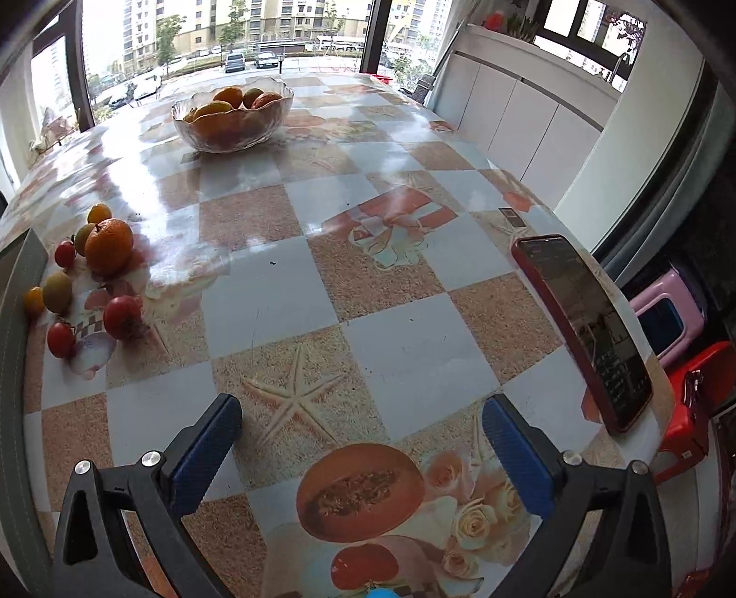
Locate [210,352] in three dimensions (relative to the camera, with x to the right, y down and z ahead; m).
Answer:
(-0.075, 0.025, 0.121)

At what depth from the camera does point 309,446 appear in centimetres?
10.6

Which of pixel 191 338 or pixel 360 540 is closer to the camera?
pixel 360 540

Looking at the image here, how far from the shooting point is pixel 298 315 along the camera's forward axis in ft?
0.461

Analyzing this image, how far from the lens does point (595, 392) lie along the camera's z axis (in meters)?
0.137

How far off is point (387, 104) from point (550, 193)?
47.02 inches

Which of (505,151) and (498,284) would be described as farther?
(505,151)

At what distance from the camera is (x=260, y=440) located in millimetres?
103

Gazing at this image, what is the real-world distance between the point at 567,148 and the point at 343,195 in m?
1.363

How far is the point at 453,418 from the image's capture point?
0.400 feet

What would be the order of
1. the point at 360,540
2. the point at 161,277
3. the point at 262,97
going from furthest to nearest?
the point at 262,97, the point at 161,277, the point at 360,540

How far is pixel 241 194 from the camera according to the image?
190 mm

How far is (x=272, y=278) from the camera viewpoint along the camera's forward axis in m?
0.150

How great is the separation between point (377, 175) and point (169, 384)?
21.3 centimetres

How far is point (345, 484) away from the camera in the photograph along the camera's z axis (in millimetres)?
98

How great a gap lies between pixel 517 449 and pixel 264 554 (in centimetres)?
10.4

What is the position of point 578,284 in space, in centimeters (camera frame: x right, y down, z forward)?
(16.3, -1.3, 17.9)

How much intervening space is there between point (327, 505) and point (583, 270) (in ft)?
0.807

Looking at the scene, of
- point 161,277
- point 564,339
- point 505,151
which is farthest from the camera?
point 505,151

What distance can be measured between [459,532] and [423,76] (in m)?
2.027

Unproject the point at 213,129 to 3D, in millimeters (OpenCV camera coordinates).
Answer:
(-130, -148, 188)

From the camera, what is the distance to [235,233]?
16.6 cm
